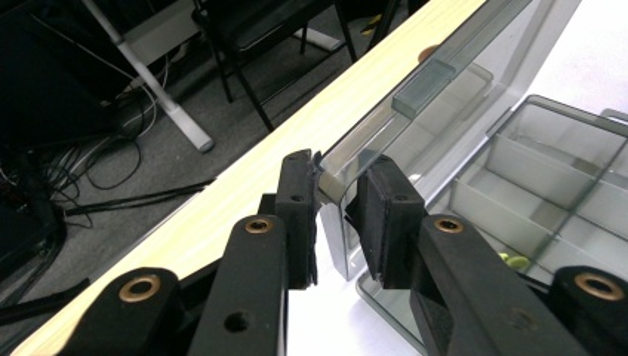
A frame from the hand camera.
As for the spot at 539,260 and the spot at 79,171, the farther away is the spot at 79,171.
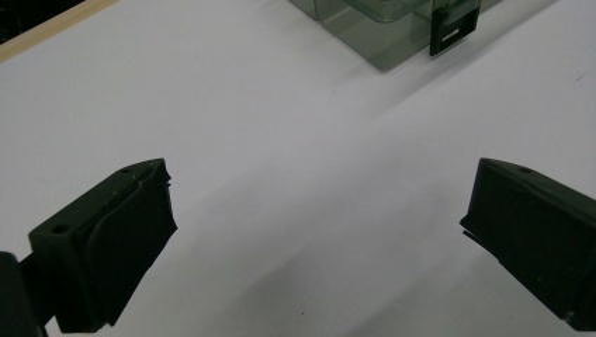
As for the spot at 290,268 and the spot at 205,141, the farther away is the spot at 205,141.
